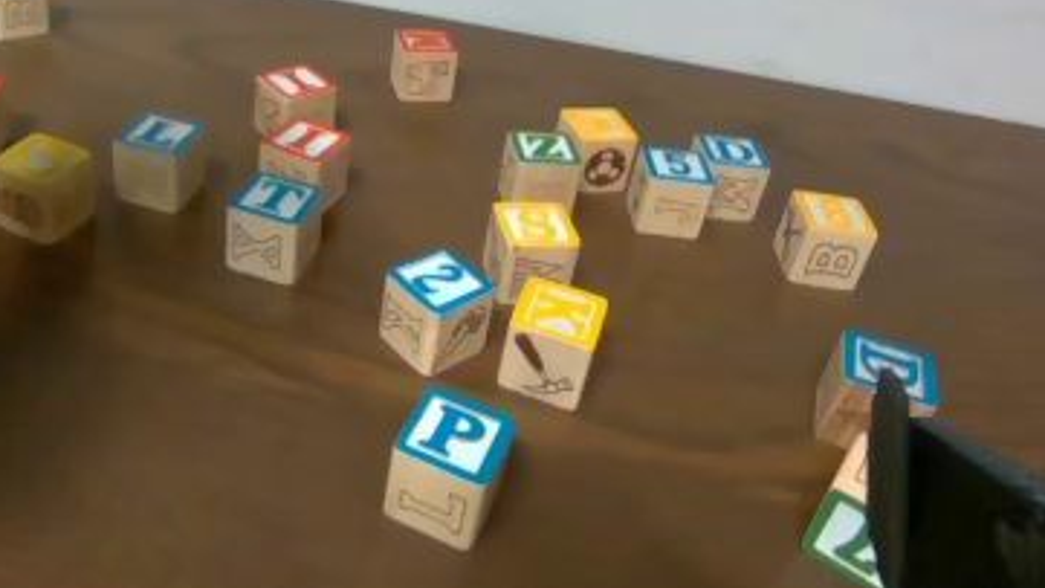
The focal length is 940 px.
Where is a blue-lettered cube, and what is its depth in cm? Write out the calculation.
Pixel: (273, 212)
Edges: (262, 275), (284, 176)
Size in the image = √((284 - 262)² + (275 - 176)²) = 101 px
Actual size ≈ 4.0 cm
Depth = focal length · actual size / size in the image = 940 · 4.0 / 101 = 37.2 cm
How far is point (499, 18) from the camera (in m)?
0.616
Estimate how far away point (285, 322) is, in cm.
35.8
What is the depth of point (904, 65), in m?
0.579
